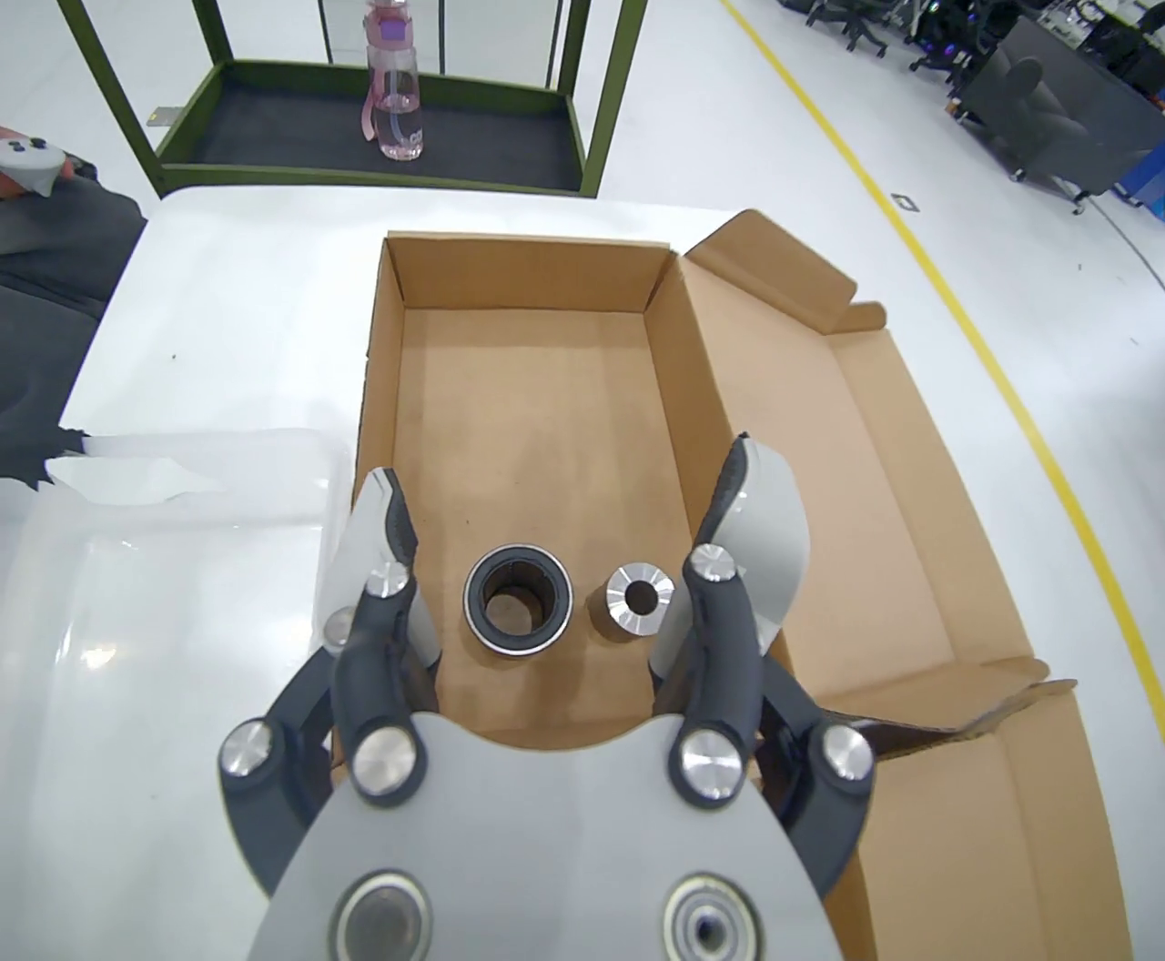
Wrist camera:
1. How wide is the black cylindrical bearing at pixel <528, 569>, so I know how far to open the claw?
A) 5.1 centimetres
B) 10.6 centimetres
A)
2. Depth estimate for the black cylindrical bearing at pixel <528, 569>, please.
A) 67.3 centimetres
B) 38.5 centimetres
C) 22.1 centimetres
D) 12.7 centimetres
C)
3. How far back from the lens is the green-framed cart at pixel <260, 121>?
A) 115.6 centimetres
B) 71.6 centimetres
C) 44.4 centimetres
B)
